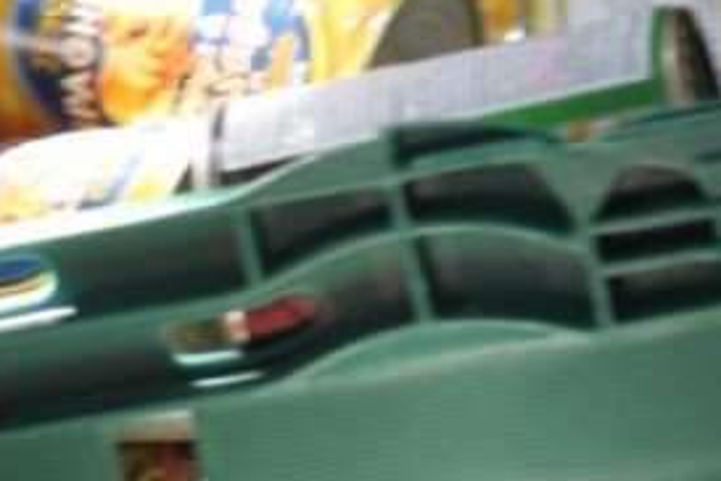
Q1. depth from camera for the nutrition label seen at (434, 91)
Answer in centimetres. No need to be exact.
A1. 86 cm.

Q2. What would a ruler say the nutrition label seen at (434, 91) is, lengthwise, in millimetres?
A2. 89 mm.

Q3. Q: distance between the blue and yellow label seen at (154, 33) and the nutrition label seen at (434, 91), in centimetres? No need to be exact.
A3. 12 cm.

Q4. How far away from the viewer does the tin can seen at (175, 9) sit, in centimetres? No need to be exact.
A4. 96 cm.

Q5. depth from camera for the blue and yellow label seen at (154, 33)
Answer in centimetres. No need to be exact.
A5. 96 cm.

